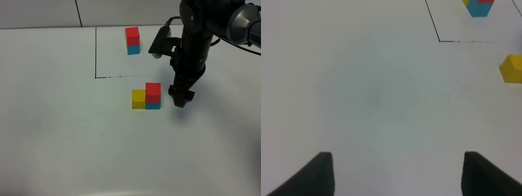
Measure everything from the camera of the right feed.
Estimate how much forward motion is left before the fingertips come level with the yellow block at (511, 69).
10 in
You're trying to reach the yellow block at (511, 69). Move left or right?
right
